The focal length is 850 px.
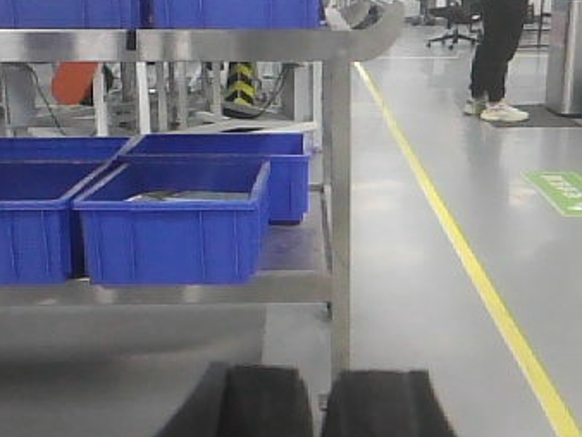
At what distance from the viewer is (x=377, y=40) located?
155.2cm

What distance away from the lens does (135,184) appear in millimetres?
2028

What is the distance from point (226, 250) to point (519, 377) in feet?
2.883

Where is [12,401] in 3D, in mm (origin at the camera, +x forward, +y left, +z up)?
(2070, 672, -444)

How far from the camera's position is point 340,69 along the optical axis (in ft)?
5.126

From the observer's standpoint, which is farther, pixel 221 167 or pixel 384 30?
pixel 221 167

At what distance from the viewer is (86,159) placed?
87.32 inches

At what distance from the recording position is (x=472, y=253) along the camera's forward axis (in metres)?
2.945

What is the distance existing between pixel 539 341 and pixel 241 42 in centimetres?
120.7

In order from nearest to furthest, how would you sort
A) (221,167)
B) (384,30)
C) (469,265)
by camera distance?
(384,30)
(221,167)
(469,265)

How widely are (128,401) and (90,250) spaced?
22.63 inches

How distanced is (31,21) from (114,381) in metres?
0.947

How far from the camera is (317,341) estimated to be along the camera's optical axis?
2336mm

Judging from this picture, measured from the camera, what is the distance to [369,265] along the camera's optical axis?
2854 millimetres

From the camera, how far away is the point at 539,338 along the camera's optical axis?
228.6cm

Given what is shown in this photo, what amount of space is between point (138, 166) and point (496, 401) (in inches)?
39.72

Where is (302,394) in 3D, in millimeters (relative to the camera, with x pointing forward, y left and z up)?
(107, -1, -22)

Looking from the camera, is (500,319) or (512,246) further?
(512,246)

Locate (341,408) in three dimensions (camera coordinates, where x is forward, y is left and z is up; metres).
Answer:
(0.096, -0.006, -0.021)

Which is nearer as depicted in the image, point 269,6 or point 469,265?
point 269,6

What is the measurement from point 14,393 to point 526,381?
1.250 metres

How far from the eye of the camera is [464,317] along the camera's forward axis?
7.958 ft

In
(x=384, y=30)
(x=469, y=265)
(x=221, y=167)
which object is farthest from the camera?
(x=469, y=265)
